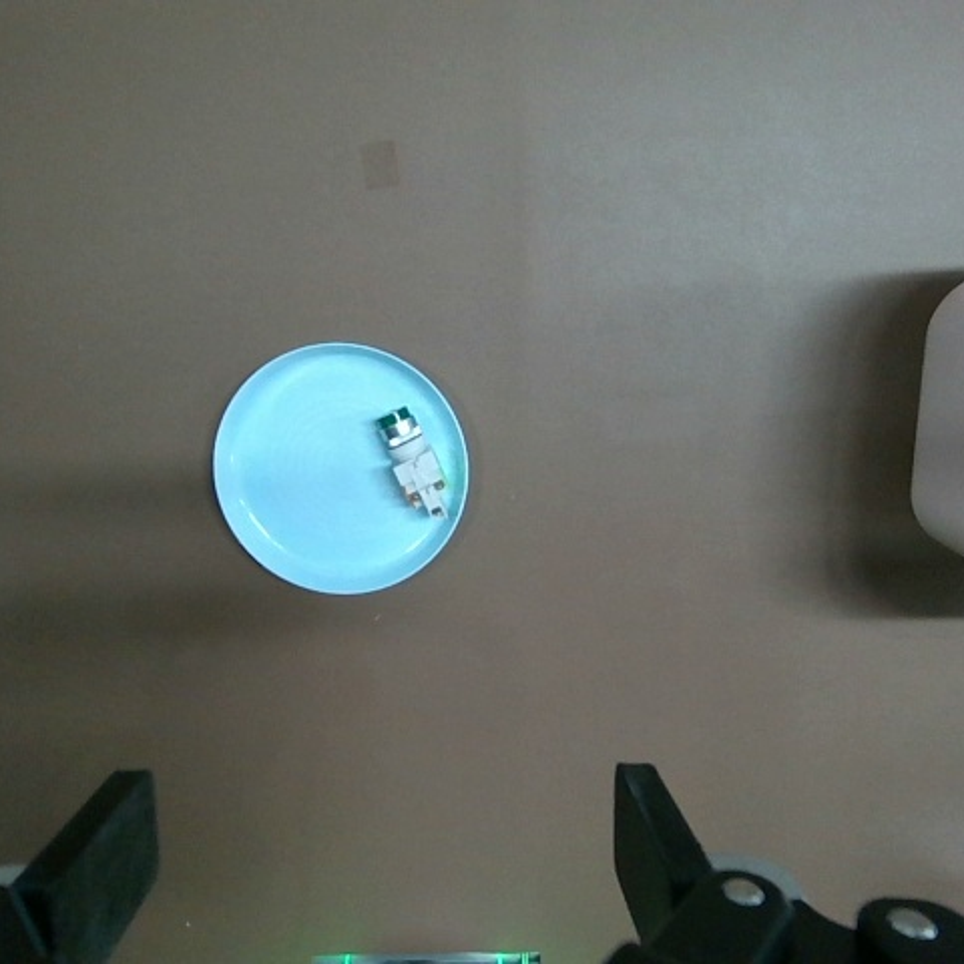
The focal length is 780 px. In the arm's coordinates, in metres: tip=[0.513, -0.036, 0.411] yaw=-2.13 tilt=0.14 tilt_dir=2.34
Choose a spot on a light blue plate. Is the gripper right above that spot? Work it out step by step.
Light blue plate: at (314, 503)
Spot straight below the gripper: (443, 452)
Offset right in the image ≈ -0.097 m
Offset up in the image ≈ -0.038 m
Image right, in the arm's axes = (cos(yaw), sin(yaw)) = (cos(-2.13), sin(-2.13)) = (-0.531, -0.848)
Image up, in the arm's axes = (-sin(yaw), cos(yaw)) = (0.848, -0.531)
Move = offset right · image right + offset up · image up = -0.097 · (-0.531, -0.848) + (-0.038) · (0.848, -0.531) = (0.019, 0.102) m
Goal = tip + move = (0.513, -0.036) + (0.019, 0.102) = (0.532, 0.066) m
Distance to move = √(0.019² + 0.102²) = 0.104 m
Lined up (within 0.02 m)? 0.104 ≥ 0.02, so no
